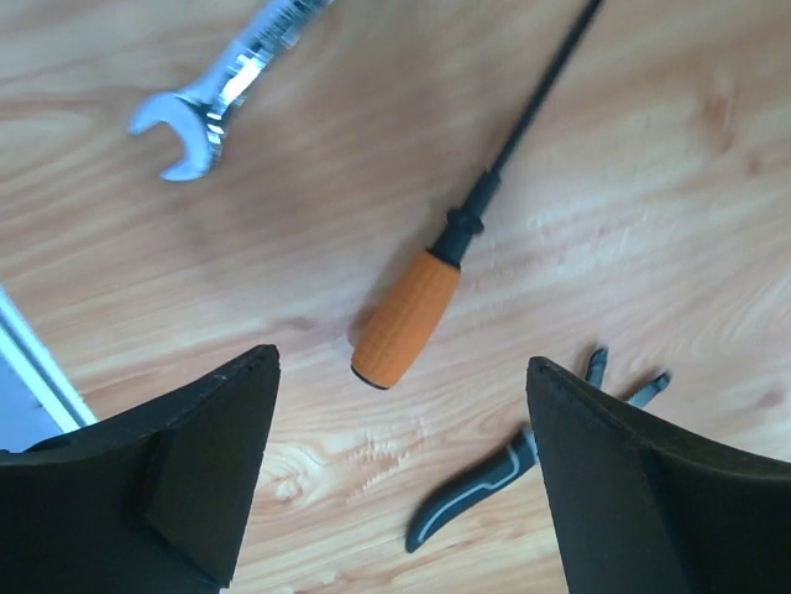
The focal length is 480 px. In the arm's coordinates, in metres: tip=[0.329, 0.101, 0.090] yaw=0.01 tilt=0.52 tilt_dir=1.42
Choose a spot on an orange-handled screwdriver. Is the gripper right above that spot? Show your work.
Orange-handled screwdriver: pixel (404, 321)
Spot straight below the gripper: (390, 291)
Gap right in the picture: about 0.006 m
Gap up in the picture: about -0.011 m
Picture right, in the arm's axes = (cos(yaw), sin(yaw)) = (cos(0.01), sin(0.01)) = (1.000, 0.010)
Picture up, in the arm's axes = (-sin(yaw), cos(yaw)) = (-0.010, 1.000)
Move = gap right * picture right + gap up * picture up = 0.006 * (1.000, 0.010) + (-0.011) * (-0.010, 1.000) = (0.006, -0.011) m
Target = tip + move = (0.329, 0.101) + (0.006, -0.011) = (0.335, 0.090) m
Length of the move = sqrt(0.006^2 + (-0.011)^2) = 0.013 m
Lined up (within 0.02 m)? 0.013 < 0.02, so yes
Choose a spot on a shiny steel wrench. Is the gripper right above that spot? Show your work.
Shiny steel wrench: pixel (199, 110)
Spot straight below the gripper: (390, 291)
Gap right in the picture: about -0.074 m
Gap up in the picture: about 0.072 m
Picture right, in the arm's axes = (cos(yaw), sin(yaw)) = (cos(0.01), sin(0.01)) = (1.000, 0.010)
Picture up, in the arm's axes = (-sin(yaw), cos(yaw)) = (-0.010, 1.000)
Move = gap right * picture right + gap up * picture up = -0.074 * (1.000, 0.010) + 0.072 * (-0.010, 1.000) = (-0.075, 0.071) m
Target = tip + move = (0.329, 0.101) + (-0.075, 0.071) = (0.254, 0.172) m
Length of the move = sqrt((-0.075)^2 + 0.071^2) = 0.103 m
Lined up (within 0.02 m)? 0.103 >= 0.02, so no
